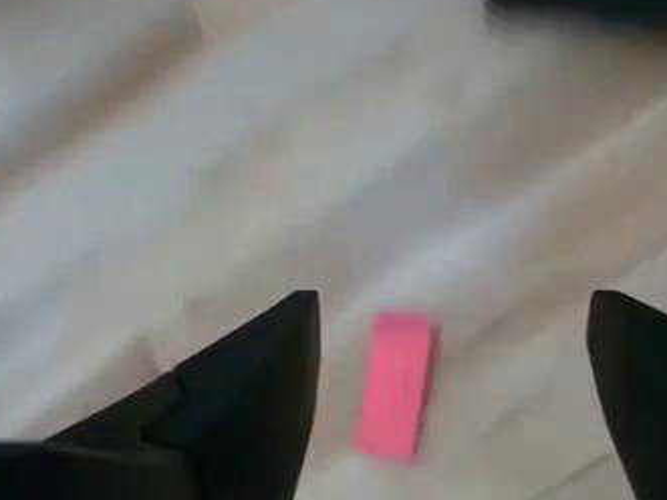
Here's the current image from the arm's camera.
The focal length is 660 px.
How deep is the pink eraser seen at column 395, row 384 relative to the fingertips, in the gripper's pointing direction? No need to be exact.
0.09 m.

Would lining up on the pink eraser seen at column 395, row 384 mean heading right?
No.

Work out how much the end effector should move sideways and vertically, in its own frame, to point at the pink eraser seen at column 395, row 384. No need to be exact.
Left by 0.01 m / down by 0.07 m.

